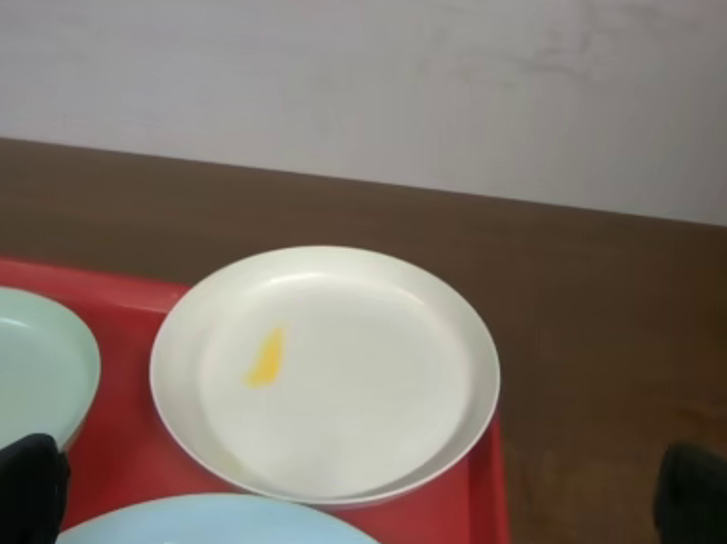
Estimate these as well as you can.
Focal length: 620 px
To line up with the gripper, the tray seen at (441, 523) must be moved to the left in this image.
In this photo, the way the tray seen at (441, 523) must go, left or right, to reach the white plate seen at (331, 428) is left.
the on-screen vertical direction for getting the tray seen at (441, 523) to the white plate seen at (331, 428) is up
